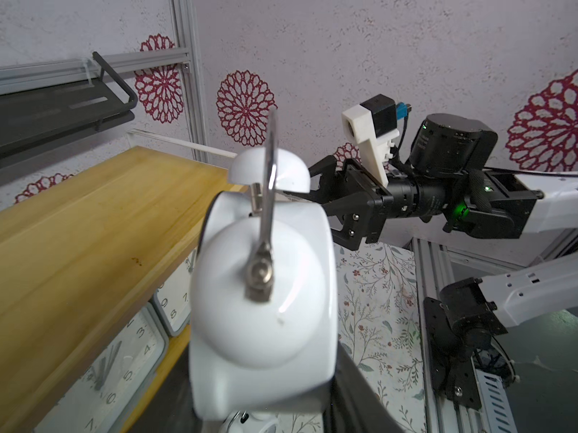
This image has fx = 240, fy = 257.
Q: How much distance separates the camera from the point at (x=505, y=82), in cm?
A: 53.0 centimetres
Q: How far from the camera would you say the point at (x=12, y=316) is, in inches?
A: 5.6 inches
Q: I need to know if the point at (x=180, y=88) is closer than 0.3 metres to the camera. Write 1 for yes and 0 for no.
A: 0
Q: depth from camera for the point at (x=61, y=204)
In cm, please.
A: 22.6 centimetres
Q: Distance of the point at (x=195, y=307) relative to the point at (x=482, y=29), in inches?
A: 27.4 inches
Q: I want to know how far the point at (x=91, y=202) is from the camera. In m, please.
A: 0.232 metres
